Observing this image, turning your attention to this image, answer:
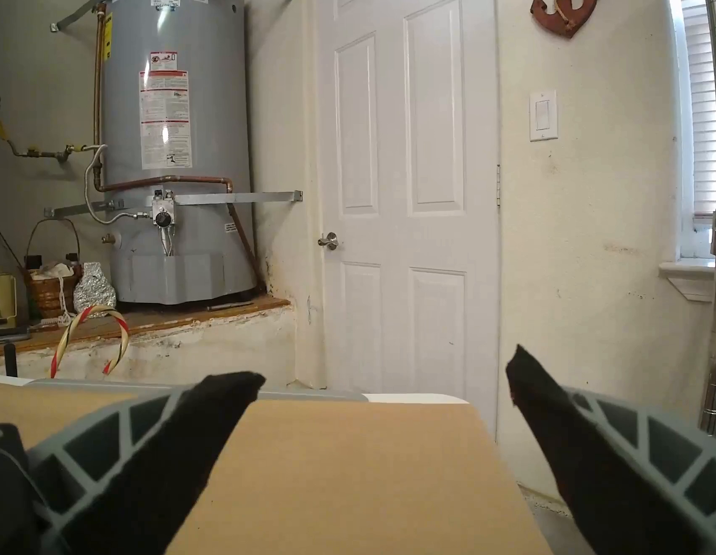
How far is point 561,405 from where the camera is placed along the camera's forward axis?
8.7 cm

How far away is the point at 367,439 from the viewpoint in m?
0.36

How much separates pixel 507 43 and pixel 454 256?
0.58 metres

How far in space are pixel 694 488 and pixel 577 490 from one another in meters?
0.03

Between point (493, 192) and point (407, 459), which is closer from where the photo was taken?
point (407, 459)

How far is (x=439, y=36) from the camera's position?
3.739 feet

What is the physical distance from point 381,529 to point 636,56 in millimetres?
964

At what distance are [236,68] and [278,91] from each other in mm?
229

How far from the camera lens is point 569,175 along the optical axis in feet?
2.88

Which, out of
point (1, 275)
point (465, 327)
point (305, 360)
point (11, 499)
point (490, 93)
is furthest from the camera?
point (305, 360)

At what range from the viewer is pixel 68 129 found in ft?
5.67

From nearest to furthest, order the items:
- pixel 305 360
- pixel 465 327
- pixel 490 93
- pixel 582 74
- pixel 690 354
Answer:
pixel 690 354 < pixel 582 74 < pixel 490 93 < pixel 465 327 < pixel 305 360

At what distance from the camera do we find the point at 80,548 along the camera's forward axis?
5.4 cm

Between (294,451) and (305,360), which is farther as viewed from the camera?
(305,360)

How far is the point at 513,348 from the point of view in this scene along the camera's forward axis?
41.06 inches

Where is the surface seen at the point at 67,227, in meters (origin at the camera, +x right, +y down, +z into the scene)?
(-1.295, -0.222, 1.725)

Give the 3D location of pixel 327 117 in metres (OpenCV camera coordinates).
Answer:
(-0.124, -0.632, 1.578)

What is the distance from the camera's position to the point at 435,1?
1.13m

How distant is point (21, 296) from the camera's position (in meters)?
1.41

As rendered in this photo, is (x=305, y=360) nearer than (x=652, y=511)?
No

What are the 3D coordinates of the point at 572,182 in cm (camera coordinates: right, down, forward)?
(48.5, -21.5, 87.3)

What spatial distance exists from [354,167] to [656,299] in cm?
106.8

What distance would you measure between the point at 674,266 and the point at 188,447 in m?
0.91
